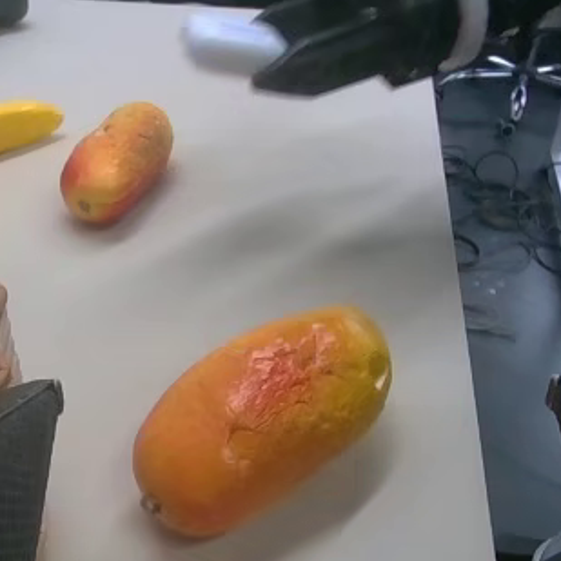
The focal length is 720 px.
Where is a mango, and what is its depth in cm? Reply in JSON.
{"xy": [280, 400], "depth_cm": 22.8}
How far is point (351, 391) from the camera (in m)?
0.23
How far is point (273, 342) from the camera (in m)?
0.24
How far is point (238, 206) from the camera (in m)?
0.43
